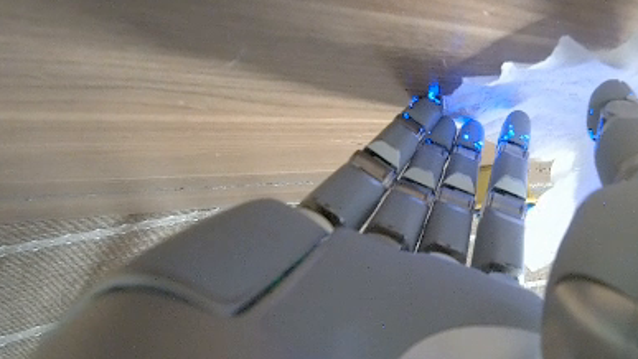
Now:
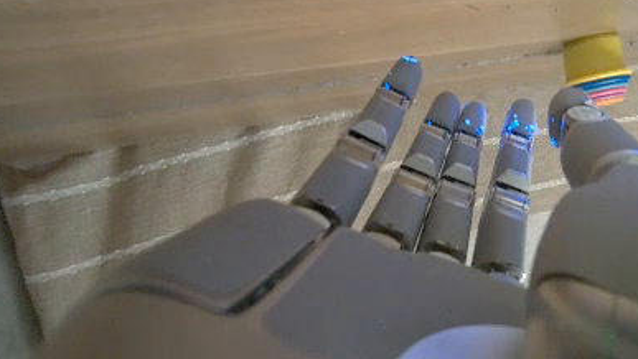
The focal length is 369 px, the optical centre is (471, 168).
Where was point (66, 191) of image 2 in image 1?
out of view
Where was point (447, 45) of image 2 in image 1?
hidden
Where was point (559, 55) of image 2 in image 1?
hidden
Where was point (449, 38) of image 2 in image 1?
hidden
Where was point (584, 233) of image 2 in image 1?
on the gripper
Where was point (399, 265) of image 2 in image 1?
on the gripper
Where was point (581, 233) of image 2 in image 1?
on the gripper
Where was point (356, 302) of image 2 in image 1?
on the gripper
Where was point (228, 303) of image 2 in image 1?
on the gripper
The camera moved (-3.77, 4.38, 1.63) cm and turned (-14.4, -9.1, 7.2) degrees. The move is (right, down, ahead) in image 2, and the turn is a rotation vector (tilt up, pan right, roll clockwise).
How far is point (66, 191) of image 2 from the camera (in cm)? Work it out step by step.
Match in image 1: out of view, so can't triangulate
Depth ≈ 57.6 cm
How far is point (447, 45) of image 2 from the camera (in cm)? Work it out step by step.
Match in image 1: hidden, so can't triangulate
Depth ≈ 32.3 cm
